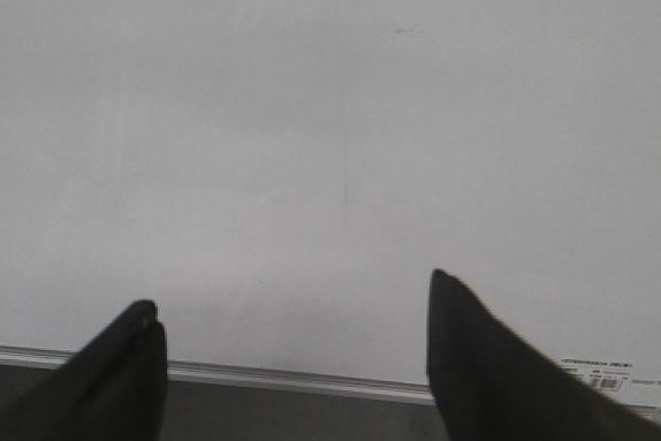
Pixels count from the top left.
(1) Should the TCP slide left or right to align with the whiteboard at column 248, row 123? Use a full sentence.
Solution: The side of the gripper that the whiteboard at column 248, row 123 is on is the left.
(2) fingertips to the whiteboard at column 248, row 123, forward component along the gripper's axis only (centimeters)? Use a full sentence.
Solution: To be level with the whiteboard at column 248, row 123, the gripper must still advance 20.6 centimeters.
